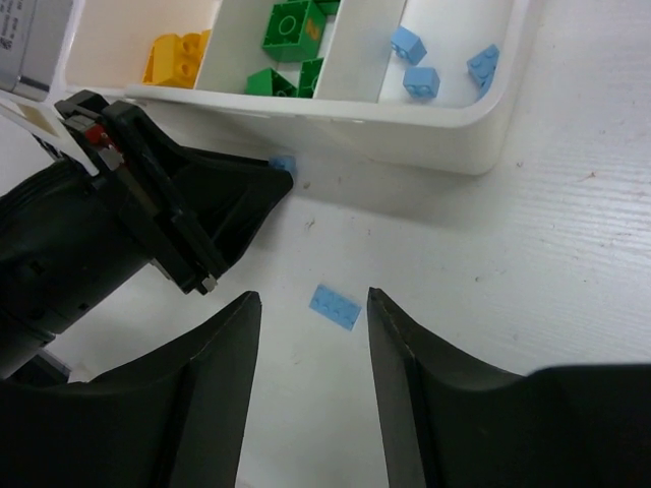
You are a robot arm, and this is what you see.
Q1. To drag a selection box from the center of the tiny blue brick at <336, 307> to the center of the tiny light blue lego at <288, 163> in top-origin pixel coordinates, would the y displacement be positive or negative?
A1. Negative

Q2. If the image is revealed gradually from the bottom up, which of the tiny light blue lego at <288, 163> or the tiny blue brick at <336, 307> appears first?
A2. The tiny blue brick

